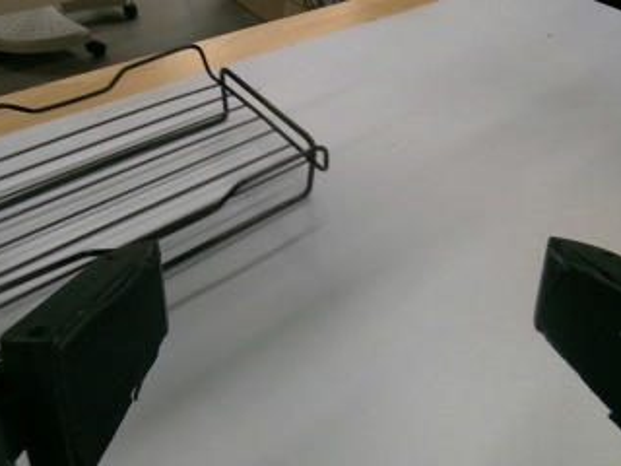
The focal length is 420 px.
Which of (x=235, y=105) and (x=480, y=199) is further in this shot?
(x=235, y=105)

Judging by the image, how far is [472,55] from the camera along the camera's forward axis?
42.8cm

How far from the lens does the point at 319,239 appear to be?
10.27 inches

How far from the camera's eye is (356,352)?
0.703 feet

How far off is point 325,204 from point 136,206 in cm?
12.3

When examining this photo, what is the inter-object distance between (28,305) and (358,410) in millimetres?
179

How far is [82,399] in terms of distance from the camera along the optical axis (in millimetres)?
60

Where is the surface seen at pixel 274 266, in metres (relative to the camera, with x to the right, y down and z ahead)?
(-0.021, 0.020, 0.246)

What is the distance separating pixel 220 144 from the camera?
31.6 cm

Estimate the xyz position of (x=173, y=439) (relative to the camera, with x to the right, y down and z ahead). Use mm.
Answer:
(-60, 91, 184)

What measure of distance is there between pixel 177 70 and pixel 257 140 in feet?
0.493

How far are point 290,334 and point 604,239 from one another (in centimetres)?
21.3

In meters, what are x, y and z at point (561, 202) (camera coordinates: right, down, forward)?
(0.174, -0.021, 0.292)

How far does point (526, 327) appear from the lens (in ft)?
0.748

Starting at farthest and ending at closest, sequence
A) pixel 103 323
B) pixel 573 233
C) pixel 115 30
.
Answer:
pixel 115 30 > pixel 573 233 > pixel 103 323

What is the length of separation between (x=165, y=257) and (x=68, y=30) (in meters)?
1.638

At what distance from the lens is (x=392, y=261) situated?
253 millimetres

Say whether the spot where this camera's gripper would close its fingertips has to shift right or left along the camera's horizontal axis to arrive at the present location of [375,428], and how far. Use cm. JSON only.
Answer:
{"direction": "right", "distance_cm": 2.1}

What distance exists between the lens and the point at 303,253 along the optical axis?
25.4cm

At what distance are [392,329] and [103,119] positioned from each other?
273 mm

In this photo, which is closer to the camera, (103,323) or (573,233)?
(103,323)

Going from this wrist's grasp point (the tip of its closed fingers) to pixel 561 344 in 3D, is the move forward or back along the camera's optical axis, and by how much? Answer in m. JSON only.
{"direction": "back", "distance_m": 0.029}

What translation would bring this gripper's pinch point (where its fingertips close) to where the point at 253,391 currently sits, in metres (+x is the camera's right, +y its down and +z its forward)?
(-0.036, 0.067, 0.085)

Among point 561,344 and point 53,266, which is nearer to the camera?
point 561,344

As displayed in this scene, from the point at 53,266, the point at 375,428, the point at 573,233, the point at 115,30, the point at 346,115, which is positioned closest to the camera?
the point at 375,428

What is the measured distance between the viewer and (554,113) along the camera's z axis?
1.198 ft

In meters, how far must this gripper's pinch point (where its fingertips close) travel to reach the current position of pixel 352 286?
0.129
